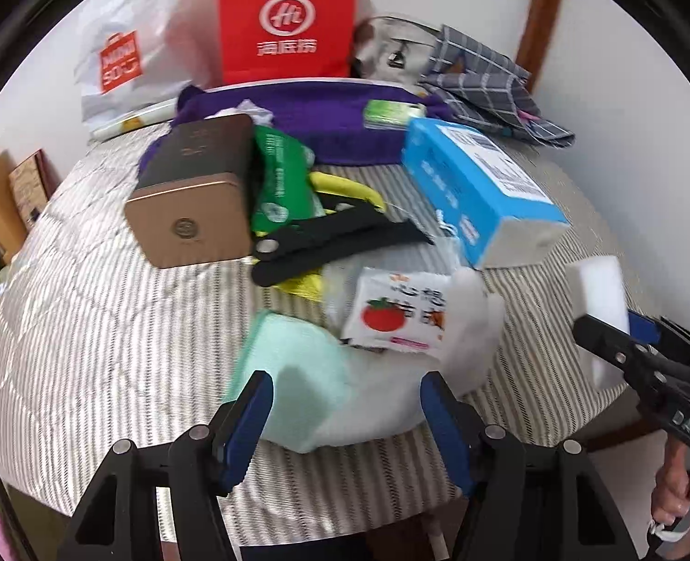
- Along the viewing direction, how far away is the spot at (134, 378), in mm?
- 130 millimeters
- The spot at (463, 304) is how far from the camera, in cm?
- 13.5 centimeters
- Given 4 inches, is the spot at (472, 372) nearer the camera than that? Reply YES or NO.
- NO
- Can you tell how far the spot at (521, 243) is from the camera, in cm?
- 18.3 centimeters
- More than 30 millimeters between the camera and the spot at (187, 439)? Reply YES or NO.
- YES
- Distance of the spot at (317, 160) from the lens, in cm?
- 26.3 centimeters
